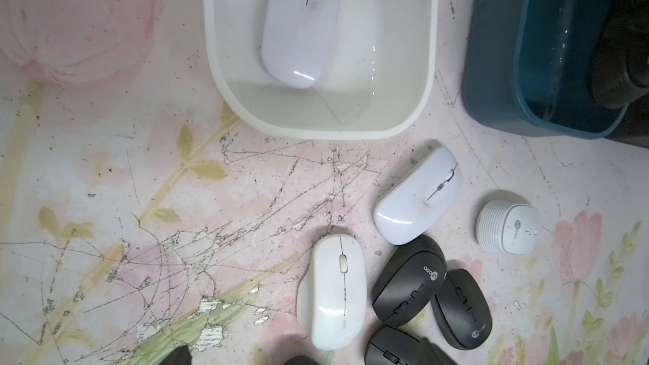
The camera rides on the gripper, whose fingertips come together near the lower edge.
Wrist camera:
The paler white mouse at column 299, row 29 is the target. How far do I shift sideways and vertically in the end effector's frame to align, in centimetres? left: 0.4 centimetres, up: 12.1 centimetres
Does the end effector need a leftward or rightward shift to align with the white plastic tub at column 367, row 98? right
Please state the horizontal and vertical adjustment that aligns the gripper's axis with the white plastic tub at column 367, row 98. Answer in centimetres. right: 6.1 centimetres, up: 7.2 centimetres
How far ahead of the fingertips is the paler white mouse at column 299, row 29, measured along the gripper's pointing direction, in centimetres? ~17.9 centimetres
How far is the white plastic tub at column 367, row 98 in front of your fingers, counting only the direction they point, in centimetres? ~20.7 centimetres
